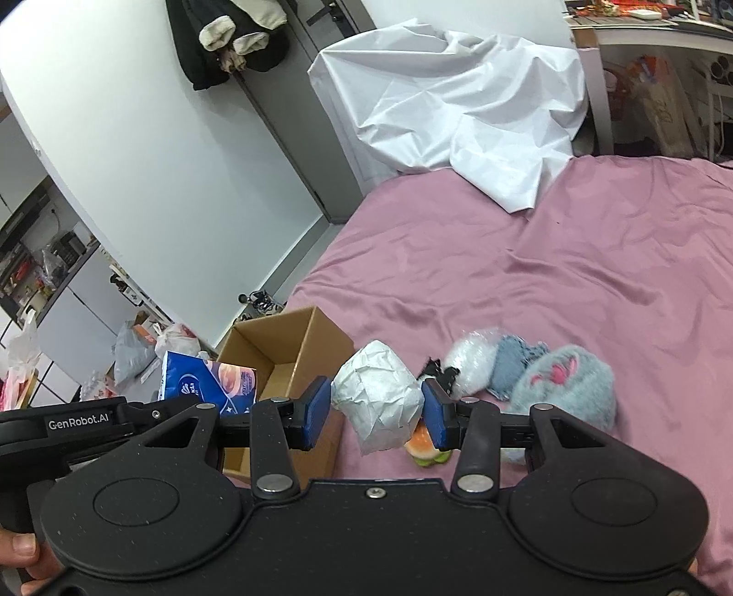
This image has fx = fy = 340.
A string stretched from the spot at (180, 86) to the spot at (233, 189) would measure 0.56 m.
From the lens, the spot at (179, 343) is about 1.27 m away.
The image puts the spot at (439, 351) at a depth of 0.36 m.
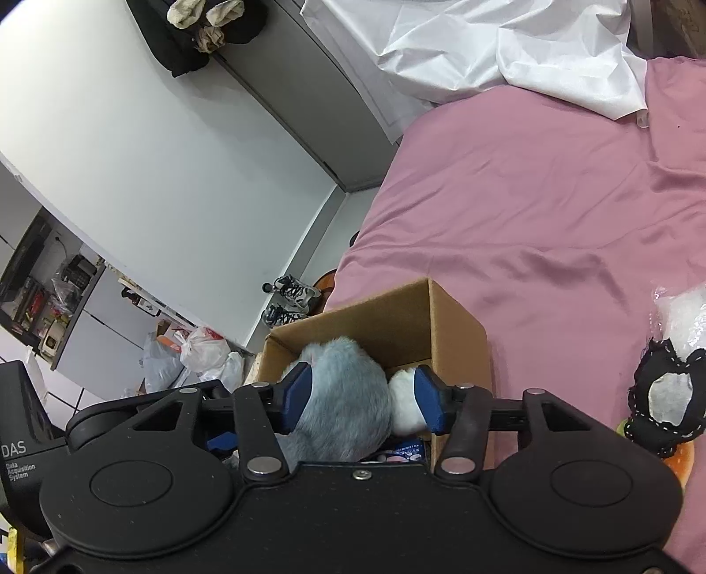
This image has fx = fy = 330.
A string stretched from the spot at (393, 367) to the spot at (204, 481) would measure 0.23 m.
From the lens, the spot at (393, 367) is about 0.26 m away.
The image puts the spot at (283, 79) at a depth of 1.12 m.
